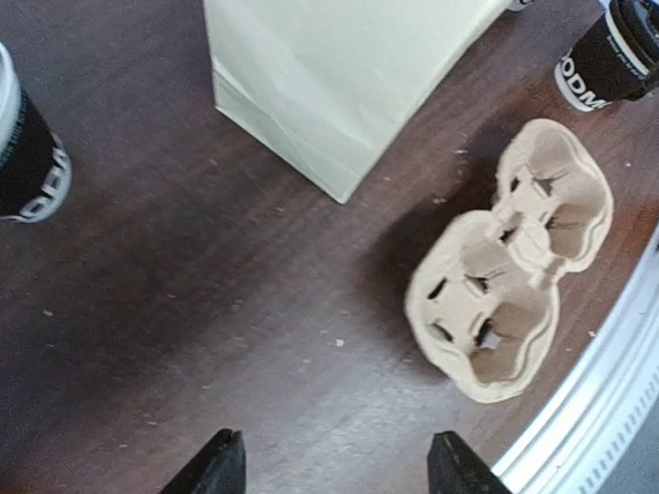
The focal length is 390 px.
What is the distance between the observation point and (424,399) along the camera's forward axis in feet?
0.81

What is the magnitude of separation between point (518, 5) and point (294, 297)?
0.38 meters

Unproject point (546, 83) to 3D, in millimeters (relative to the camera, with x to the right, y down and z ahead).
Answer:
(217, -164, 324)

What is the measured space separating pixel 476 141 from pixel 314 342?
20.0 centimetres

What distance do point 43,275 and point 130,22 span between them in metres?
0.21

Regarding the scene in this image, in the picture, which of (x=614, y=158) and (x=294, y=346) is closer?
(x=294, y=346)

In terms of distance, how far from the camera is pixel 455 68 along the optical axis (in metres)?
0.30

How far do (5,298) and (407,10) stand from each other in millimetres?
287

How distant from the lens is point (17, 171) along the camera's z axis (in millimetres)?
159

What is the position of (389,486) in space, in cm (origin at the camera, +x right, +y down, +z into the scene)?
(4.1, 16.4, 23.0)

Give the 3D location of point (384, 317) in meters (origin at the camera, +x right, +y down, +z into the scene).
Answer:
(0.036, 0.047, 0.251)

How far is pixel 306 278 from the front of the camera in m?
0.25

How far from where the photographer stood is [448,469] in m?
0.08

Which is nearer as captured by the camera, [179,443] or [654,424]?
[179,443]

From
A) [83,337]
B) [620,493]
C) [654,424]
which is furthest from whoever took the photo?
[654,424]

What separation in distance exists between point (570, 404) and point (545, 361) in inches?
2.06

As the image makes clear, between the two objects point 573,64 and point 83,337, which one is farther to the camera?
point 573,64

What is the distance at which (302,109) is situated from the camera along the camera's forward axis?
18.0 centimetres

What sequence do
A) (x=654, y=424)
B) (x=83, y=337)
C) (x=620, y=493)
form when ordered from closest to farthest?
1. (x=83, y=337)
2. (x=620, y=493)
3. (x=654, y=424)

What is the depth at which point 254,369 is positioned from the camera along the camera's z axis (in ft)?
0.75

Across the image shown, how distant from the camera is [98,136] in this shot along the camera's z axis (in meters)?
0.23

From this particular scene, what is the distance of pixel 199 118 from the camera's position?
25.0cm

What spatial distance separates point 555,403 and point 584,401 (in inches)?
1.46
